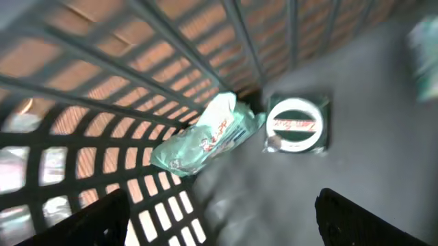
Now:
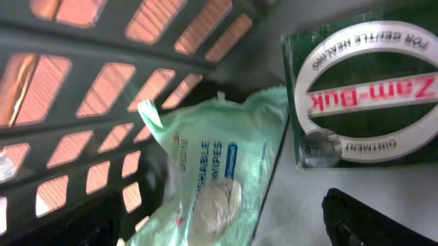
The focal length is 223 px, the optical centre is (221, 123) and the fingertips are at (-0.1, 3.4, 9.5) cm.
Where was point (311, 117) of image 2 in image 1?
[272, 129]
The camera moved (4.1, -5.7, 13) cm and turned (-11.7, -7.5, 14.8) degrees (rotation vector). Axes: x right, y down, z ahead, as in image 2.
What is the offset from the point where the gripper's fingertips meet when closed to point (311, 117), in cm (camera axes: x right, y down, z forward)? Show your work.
In image 1: (272, 129)
Lens distortion: small
Corrected for the turn = (272, 129) rotated by (11.7, 7.5, -14.8) degrees = (299, 65)
Parallax in y = 65 - 117 = -52 px
Pixels from centre = 65 - 123 = -58 px
Depth = (focal length × move down - pixels from centre × move ahead) / parallax = (223 × (-5.7) - (-58) × 13) / (-52) = (-1271.1 - (-754)) / (-52) = -517.1 / (-52) = 9.9 cm
Right of the camera = (x - centre x) × depth / focal length = (311 - 221) × 9.9 / 223 = 4.0 cm
Down from the camera = (y - centre y) × depth / focal length = (117 - 123) × 9.9 / 223 = -0.3 cm
From the fingertips = (right, down, depth) - fingertips = (4.0, -0.3, 9.9) - (-0.1, 3.4, 9.5) = (4.1, -3.7, 0.4) cm
Between the fingers? no
